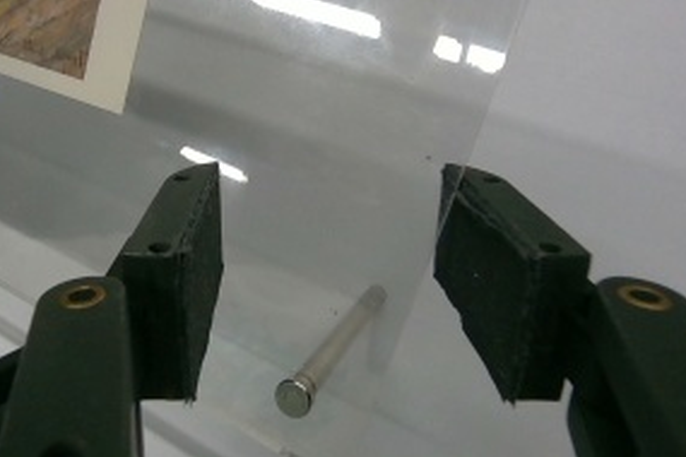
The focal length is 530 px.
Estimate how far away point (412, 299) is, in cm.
16.2
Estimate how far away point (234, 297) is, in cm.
16.6
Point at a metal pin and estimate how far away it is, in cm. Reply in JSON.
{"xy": [333, 357], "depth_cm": 15.3}
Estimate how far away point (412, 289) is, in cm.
16.4
